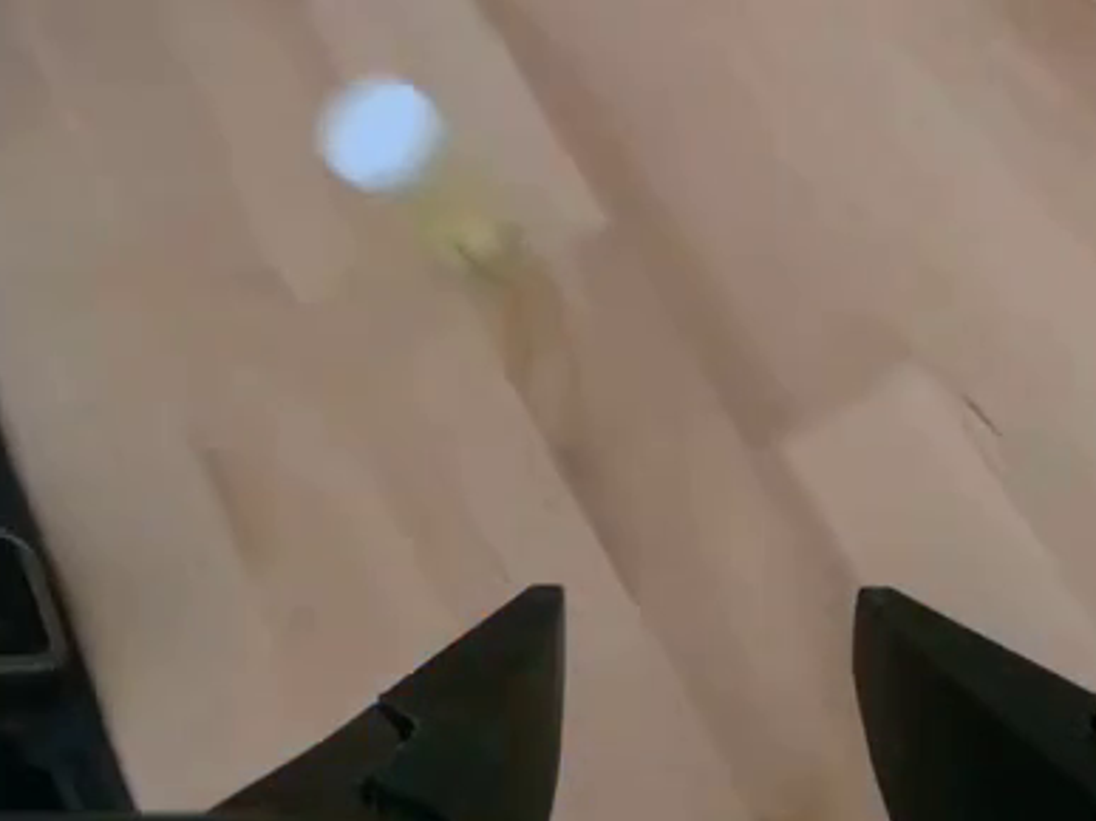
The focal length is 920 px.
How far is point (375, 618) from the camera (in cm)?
24.9
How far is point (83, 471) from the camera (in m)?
0.280
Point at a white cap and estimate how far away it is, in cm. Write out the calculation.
Location: (378, 120)
Edges: (350, 183), (409, 86)
Size in the image = √((409 − 350)² + (183 − 86)²) = 114 px
True size ≈ 2.6 cm
Distance from the camera = focal length × true size / size in the image = 920 × 2.6 / 114 = 21.0 cm
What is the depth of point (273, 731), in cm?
24.7
